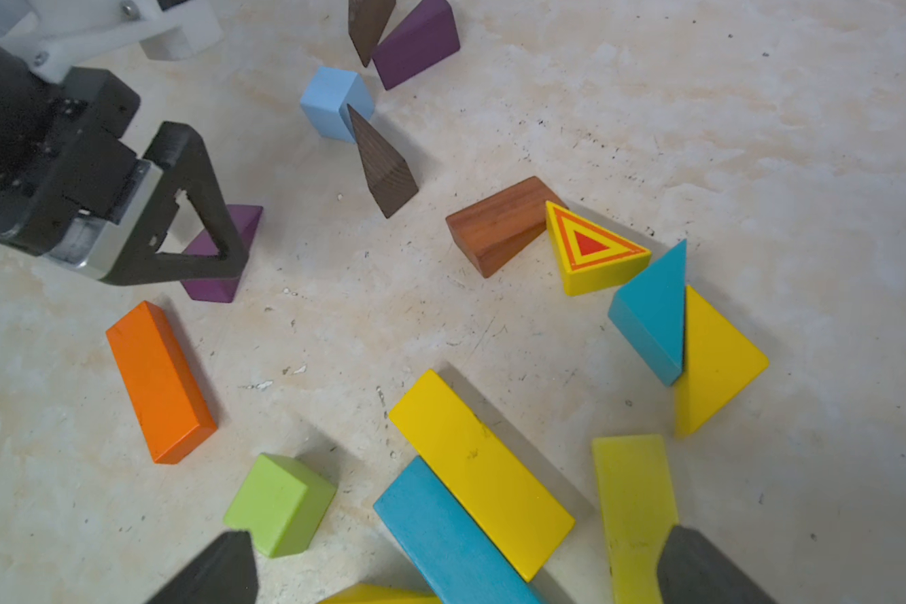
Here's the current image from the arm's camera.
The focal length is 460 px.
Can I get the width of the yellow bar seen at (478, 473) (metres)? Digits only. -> 0.029
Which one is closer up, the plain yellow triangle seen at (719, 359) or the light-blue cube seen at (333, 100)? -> plain yellow triangle
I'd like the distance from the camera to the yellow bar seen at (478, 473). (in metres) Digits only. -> 0.197
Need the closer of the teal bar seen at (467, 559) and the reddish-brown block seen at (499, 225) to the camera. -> teal bar
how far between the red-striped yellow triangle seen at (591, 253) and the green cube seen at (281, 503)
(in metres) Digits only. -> 0.169
